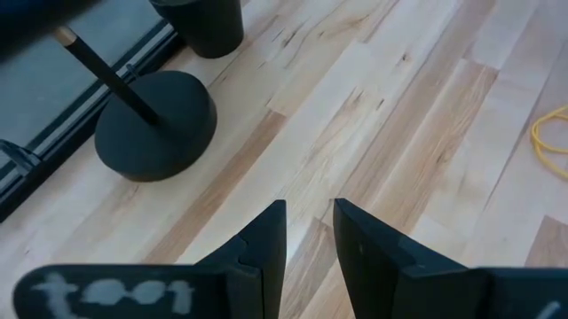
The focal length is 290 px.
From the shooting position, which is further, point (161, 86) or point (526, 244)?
point (161, 86)

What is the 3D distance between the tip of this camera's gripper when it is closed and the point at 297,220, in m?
0.18

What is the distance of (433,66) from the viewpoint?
34.5cm

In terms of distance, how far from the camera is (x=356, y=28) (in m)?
0.40

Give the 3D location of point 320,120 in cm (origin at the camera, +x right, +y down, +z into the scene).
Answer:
(4.1, -5.0, 33.9)

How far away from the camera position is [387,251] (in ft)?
0.22

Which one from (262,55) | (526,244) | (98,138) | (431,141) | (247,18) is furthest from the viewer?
(247,18)

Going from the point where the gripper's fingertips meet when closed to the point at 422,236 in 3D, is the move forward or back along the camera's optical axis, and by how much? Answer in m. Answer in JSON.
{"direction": "forward", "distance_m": 0.154}

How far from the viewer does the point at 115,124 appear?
1.159ft

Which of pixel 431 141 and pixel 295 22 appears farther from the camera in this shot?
pixel 295 22

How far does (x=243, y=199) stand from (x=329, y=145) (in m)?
0.11

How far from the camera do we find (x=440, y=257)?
2.50 inches

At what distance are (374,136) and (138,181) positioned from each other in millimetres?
279

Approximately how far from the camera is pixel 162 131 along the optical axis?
339mm

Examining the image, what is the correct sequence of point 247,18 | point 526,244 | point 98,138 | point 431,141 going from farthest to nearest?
point 247,18
point 98,138
point 431,141
point 526,244

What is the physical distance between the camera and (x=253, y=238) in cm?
7.2

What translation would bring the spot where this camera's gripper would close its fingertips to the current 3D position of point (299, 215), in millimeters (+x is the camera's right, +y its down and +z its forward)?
(4, 35, 183)

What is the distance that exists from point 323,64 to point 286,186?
176mm

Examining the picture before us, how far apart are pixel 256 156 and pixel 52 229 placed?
10.01 inches

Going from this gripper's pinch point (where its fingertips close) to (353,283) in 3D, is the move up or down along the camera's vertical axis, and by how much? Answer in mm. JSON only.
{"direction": "down", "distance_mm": 17}

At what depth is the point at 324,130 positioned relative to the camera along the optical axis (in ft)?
1.09

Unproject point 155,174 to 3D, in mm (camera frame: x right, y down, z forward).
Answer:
(-147, 13, 323)

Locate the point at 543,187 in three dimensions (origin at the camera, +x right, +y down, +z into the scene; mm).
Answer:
(239, 23, 264)

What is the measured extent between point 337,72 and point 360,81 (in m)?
0.03

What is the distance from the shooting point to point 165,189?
0.33m

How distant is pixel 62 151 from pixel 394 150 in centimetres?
41.2

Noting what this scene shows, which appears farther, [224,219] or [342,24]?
[342,24]
